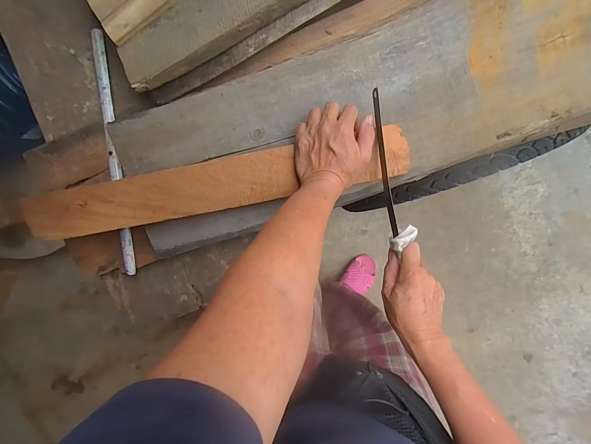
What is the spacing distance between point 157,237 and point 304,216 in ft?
0.981

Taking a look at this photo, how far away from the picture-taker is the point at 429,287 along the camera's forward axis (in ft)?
1.291

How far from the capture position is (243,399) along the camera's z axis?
0.144 meters

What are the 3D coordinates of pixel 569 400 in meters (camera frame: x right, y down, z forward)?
(0.990, 0.644, 1.133)

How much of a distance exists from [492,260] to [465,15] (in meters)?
0.916

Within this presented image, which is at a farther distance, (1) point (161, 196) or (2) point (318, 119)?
(1) point (161, 196)

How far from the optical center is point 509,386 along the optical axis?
1143 millimetres

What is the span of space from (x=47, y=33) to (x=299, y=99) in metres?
0.431

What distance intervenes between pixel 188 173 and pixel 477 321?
1.141m

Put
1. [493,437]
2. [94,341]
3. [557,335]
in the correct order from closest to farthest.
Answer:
1. [493,437]
2. [557,335]
3. [94,341]

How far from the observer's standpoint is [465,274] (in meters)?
1.114

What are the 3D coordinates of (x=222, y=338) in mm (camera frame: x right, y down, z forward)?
(-39, 61, 165)

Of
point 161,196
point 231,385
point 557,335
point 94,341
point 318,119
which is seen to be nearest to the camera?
point 231,385

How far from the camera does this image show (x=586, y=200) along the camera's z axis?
3.415 ft

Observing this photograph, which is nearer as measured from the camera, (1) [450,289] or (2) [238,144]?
(2) [238,144]

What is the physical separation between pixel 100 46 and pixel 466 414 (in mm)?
704

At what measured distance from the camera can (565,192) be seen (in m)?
1.044

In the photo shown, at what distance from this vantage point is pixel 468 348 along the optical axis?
3.672 ft

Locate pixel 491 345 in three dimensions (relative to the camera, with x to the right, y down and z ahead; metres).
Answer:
(0.708, 0.447, 1.135)

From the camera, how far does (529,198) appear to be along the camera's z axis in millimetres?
1064

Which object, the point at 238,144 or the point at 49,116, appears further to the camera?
the point at 49,116

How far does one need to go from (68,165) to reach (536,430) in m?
1.663

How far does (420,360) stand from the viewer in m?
0.369
